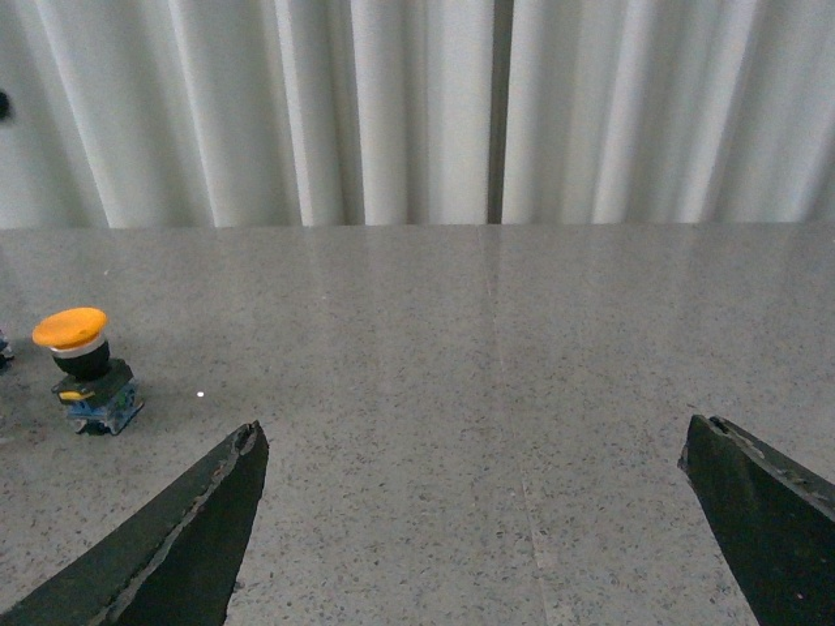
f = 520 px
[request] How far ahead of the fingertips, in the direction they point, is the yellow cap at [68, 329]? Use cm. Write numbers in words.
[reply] Eighteen centimetres
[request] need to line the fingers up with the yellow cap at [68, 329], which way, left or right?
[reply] Left
